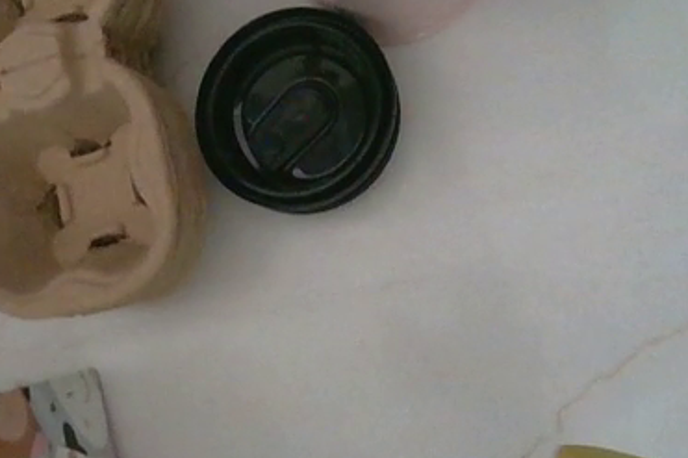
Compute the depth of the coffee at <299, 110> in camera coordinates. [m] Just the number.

0.334

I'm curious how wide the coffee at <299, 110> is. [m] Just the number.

0.091

